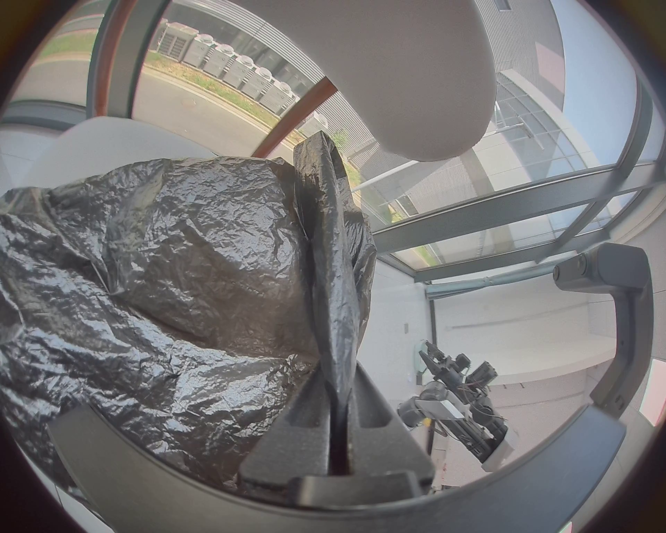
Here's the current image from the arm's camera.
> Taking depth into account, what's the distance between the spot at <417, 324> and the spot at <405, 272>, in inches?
About 28 in, straight-line.
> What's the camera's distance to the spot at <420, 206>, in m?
0.91 m from the camera.
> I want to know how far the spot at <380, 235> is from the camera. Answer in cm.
Around 94 cm.
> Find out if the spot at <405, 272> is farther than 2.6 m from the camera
nope
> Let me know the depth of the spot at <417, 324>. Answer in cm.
Roughly 212 cm from the viewpoint.
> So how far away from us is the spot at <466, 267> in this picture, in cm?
About 182 cm.
